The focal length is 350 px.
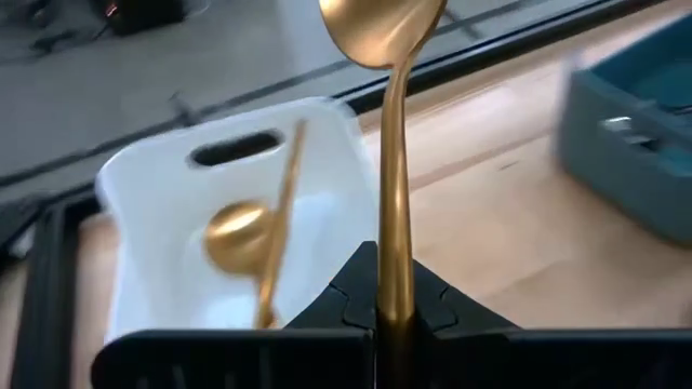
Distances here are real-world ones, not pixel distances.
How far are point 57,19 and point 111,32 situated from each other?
0.523 metres

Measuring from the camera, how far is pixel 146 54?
2.168m

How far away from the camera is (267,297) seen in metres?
0.210

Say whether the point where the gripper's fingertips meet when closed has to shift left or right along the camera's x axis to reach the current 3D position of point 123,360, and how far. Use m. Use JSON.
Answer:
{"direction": "left", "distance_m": 0.033}

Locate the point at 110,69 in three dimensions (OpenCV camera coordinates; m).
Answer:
(-1.438, -0.774, 2.101)

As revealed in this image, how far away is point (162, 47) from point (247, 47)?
57.5 cm

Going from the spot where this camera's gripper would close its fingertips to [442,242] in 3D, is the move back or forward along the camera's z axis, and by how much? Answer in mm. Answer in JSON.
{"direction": "forward", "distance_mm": 123}

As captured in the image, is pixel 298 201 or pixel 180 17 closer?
pixel 298 201

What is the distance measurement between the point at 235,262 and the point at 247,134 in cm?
7.9

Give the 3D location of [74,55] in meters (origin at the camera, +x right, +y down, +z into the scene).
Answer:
(-1.784, -0.923, 2.255)

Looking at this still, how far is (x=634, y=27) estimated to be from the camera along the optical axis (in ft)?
1.156

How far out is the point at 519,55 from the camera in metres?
0.341

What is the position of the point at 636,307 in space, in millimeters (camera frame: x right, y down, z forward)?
(163, 62, 196)

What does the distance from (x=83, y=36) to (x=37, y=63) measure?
0.330m

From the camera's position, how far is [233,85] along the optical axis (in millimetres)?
1882

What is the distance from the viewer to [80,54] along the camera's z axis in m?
2.248

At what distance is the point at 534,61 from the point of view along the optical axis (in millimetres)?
335

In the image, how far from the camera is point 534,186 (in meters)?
0.251

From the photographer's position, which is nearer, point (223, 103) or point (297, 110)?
point (297, 110)

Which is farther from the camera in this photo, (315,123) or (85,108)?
(85,108)

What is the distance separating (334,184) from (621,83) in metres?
0.238

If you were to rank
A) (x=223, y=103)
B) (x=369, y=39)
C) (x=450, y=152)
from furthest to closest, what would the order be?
(x=223, y=103) → (x=450, y=152) → (x=369, y=39)

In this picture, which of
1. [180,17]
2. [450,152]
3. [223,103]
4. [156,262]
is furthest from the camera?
[180,17]

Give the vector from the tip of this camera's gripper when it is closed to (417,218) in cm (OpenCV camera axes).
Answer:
(3.9, -0.4, 13.6)

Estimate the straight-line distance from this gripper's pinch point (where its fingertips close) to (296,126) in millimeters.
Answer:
120

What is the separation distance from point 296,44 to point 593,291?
2.147 metres

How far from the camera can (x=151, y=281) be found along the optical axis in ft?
0.615
